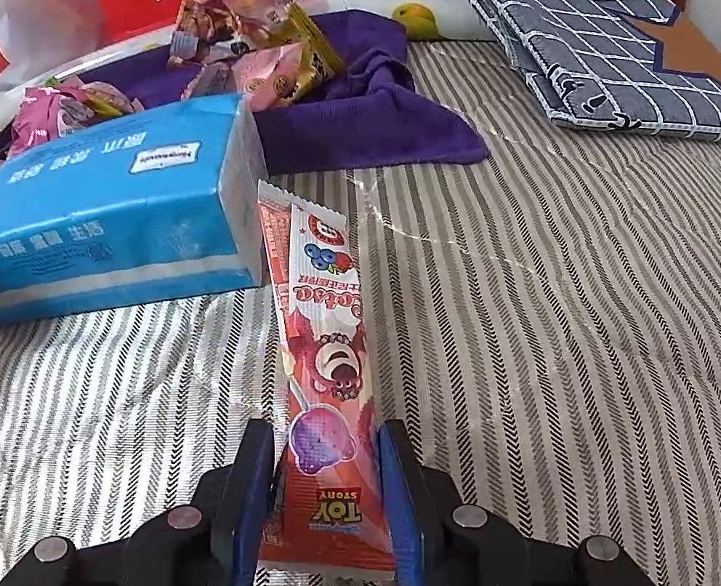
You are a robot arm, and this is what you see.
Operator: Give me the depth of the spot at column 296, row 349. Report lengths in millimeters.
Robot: 106
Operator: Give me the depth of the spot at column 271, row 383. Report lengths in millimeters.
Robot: 152
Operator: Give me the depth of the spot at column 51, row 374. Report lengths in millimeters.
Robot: 158
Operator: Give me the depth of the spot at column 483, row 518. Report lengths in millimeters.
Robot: 74
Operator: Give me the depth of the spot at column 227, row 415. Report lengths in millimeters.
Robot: 144
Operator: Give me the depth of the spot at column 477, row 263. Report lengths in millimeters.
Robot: 186
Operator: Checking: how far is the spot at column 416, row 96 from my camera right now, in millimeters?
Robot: 225
